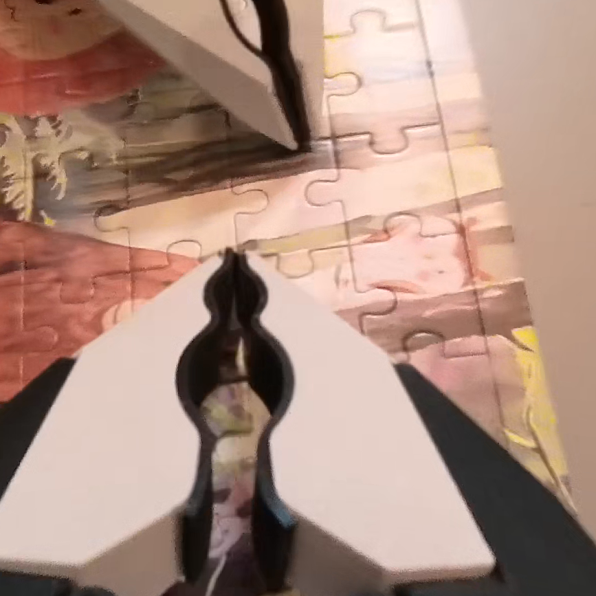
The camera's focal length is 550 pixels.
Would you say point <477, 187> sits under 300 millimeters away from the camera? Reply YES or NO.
YES

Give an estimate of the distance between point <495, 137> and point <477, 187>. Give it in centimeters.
1.7 centimeters

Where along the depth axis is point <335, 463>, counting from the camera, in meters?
0.077 meters

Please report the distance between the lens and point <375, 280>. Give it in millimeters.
156 millimeters

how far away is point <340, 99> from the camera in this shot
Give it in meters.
0.170 meters

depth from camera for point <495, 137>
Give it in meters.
0.168 meters

